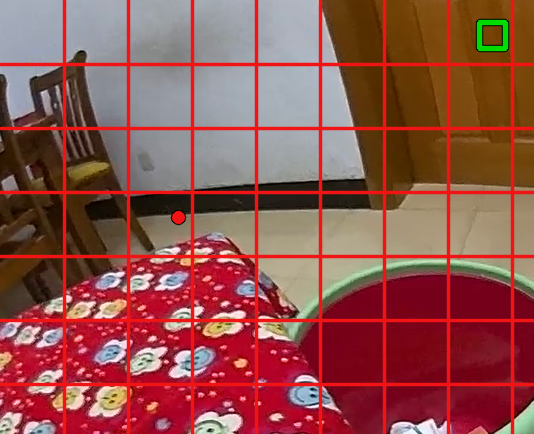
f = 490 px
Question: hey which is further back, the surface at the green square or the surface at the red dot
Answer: the surface at the red dot

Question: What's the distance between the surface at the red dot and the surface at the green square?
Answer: approximately 1.62m

